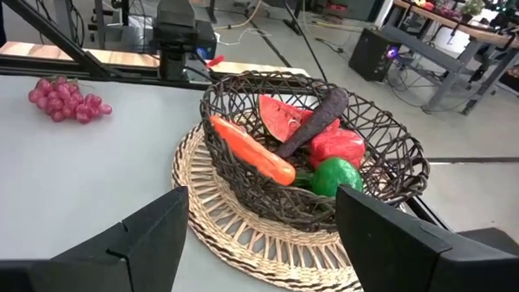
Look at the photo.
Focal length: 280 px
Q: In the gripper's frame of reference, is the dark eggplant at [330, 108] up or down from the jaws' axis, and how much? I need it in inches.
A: Shift 1.4 in down.
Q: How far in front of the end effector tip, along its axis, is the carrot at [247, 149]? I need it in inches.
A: 8.9 in forward.
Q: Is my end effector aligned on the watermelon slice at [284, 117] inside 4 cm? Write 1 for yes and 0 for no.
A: 0
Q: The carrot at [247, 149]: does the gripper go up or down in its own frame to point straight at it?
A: It's down.
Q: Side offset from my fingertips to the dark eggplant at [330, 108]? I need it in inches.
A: Maybe 5.0 in right.
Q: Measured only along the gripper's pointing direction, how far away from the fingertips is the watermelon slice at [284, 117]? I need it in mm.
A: 363 mm along the approach axis.
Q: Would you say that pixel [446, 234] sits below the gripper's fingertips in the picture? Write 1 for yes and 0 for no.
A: 1.
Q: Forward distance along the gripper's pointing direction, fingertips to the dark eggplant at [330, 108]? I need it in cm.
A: Looks like 33.7 cm.
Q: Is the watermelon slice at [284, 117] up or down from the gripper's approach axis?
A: You'd move down.
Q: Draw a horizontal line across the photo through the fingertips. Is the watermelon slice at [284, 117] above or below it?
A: The watermelon slice at [284, 117] appears above the fingertips in the photo.
